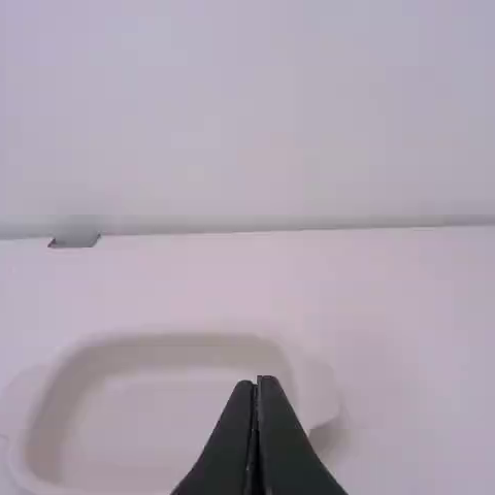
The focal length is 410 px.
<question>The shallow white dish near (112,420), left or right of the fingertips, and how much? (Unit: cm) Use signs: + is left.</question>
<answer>+11.2</answer>
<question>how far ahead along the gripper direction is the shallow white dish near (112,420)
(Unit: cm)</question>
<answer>15.4</answer>
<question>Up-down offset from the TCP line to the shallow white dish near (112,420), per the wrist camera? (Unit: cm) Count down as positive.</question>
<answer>+18.2</answer>
